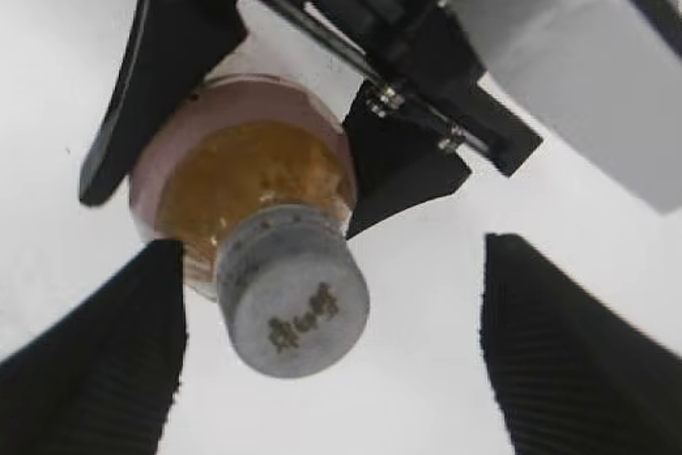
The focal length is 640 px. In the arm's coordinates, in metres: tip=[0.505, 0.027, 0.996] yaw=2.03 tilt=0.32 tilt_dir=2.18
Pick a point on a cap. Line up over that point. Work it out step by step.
Cap: at (293, 289)
Spot straight below the gripper: (318, 254)
Offset right in the picture ≈ -0.006 m
Offset up in the picture ≈ -0.005 m
Picture right, in the arm's axes = (cos(yaw), sin(yaw)) = (cos(2.03), sin(2.03)) = (-0.443, 0.896)
Picture up, in the arm's axes = (-sin(yaw), cos(yaw)) = (-0.896, -0.443)
Move = offset right * picture right + offset up * picture up = -0.006 * (-0.443, 0.896) + (-0.005) * (-0.896, -0.443) = (0.007, -0.003) m
Target = tip + move = (0.505, 0.027) + (0.007, -0.003) = (0.512, 0.024) m
Length of the move = sqrt(0.007^2 + (-0.003)^2) = 0.008 m
Lined up before the move (within 0.02 m)? 0.008 < 0.02, so yes
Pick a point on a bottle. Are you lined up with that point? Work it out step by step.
Bottle: at (251, 171)
Spot straight below the gripper: (318, 254)
Offset right in the picture ≈ -0.006 m
Offset up in the picture ≈ 0.005 m
Picture right, in the arm's axes = (cos(yaw), sin(yaw)) = (cos(2.03), sin(2.03)) = (-0.443, 0.896)
Picture up, in the arm's axes = (-sin(yaw), cos(yaw)) = (-0.896, -0.443)
Move = offset right * picture right + offset up * picture up = -0.006 * (-0.443, 0.896) + 0.005 * (-0.896, -0.443) = (-0.002, -0.008) m
Target = tip + move = (0.505, 0.027) + (-0.002, -0.008) = (0.503, 0.019) m
Length of the move = sqrt((-0.002)^2 + (-0.008)^2) = 0.008 m
Lined up (within 0.02 m)? 0.008 < 0.02, so yes
